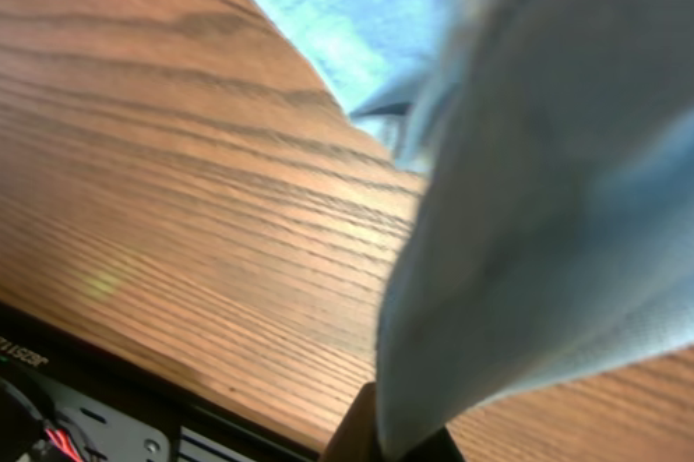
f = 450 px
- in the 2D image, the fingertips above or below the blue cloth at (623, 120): below
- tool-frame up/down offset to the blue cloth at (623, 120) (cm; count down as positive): -4.9
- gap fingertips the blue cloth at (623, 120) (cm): 10.3
